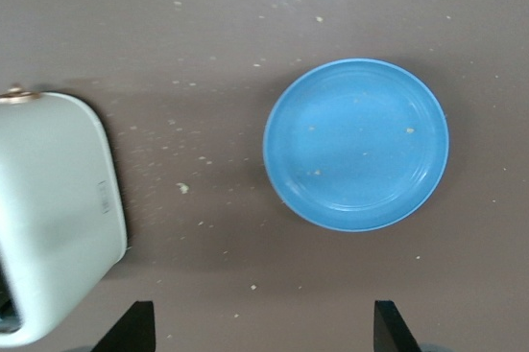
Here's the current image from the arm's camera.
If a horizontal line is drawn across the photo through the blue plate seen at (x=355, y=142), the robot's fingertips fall below it.
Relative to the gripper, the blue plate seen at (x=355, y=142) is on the right.
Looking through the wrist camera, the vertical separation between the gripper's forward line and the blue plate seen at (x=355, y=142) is 0.069 metres up.
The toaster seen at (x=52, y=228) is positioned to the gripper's left.
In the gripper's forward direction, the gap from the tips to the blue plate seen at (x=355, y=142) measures 0.261 metres.
